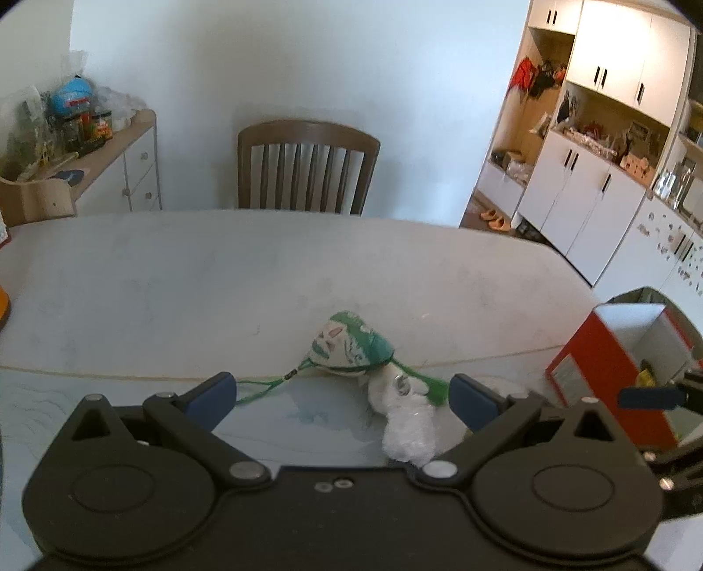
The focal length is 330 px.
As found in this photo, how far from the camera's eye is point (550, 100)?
2.017m

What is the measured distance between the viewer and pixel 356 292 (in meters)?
0.390

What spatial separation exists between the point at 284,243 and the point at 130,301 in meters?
0.218

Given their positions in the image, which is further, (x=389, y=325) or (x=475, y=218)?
(x=475, y=218)

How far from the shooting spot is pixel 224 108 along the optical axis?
2.880 feet

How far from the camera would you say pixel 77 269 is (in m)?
0.325

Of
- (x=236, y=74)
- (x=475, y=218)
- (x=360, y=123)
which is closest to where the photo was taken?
(x=236, y=74)

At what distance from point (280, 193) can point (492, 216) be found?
6.932 ft

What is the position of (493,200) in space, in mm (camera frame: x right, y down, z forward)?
(1341, -902, 2677)

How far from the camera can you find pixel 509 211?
249.9 centimetres

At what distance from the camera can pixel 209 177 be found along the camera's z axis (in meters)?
1.028

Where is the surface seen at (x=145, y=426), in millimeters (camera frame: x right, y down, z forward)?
(-59, 37, 78)

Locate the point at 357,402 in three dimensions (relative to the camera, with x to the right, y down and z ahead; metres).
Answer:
(0.011, 0.090, 0.281)

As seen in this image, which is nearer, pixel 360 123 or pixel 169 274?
pixel 169 274

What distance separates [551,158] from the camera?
195.3 cm

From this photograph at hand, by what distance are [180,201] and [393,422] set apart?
1.126m

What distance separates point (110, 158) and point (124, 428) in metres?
0.776

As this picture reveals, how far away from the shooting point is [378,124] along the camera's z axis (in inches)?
41.01

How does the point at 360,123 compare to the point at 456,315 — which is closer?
the point at 456,315

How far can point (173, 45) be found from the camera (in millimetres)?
674

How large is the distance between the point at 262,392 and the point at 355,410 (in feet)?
0.267

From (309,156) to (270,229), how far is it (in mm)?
654

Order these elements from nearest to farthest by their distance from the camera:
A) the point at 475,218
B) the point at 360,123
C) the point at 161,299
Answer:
the point at 161,299
the point at 360,123
the point at 475,218
